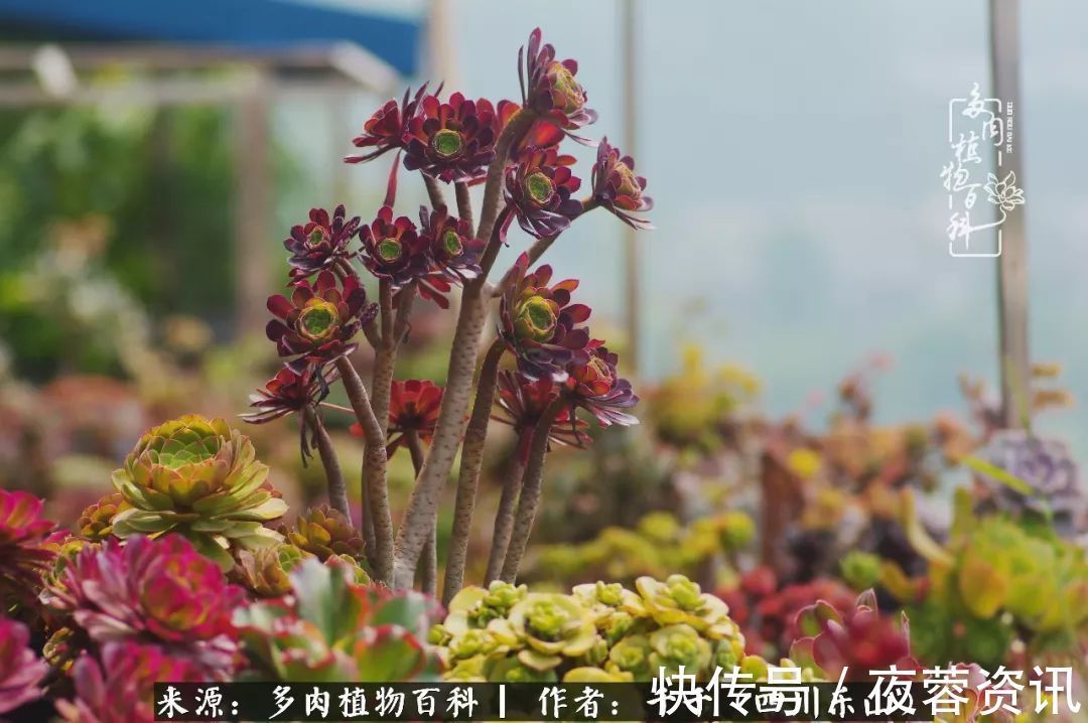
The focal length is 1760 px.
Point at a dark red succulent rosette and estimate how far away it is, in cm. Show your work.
Position in the image: (542, 322)
Edge pixels: (521, 255), (560, 380)
Size in pixels = sqrt((560 - 521)^2 + (380 - 255)^2) = 131 px
Physical size ≈ 9.3 cm
Distance = focal length * physical size / size in pixels = 1760 * 9.3 / 131 = 124.9 cm
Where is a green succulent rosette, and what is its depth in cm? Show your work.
Position in the image: (197, 488)
Edge pixels: (125, 460), (277, 517)
Size in pixels = sqrt((277 - 125)^2 + (517 - 460)^2) = 162 px
Physical size ≈ 11.5 cm
Distance = focal length * physical size / size in pixels = 1760 * 11.5 / 162 = 124.9 cm
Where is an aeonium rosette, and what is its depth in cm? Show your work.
Position in the image: (150, 600)
Edge pixels: (61, 572), (233, 628)
Size in pixels = sqrt((233 - 61)^2 + (628 - 572)^2) = 181 px
Physical size ≈ 11.3 cm
Distance = focal length * physical size / size in pixels = 1760 * 11.3 / 181 = 109.9 cm
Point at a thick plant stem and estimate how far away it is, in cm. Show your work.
Position in the image: (457, 377)
Edge pixels: (402, 588), (522, 109)
Size in pixels = sqrt((522 - 402)^2 + (588 - 109)^2) = 494 px
Physical size ≈ 37.3 cm
Distance = focal length * physical size / size in pixels = 1760 * 37.3 / 494 = 132.9 cm
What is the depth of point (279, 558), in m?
1.232
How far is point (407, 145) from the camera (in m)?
1.298
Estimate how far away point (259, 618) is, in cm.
109.3
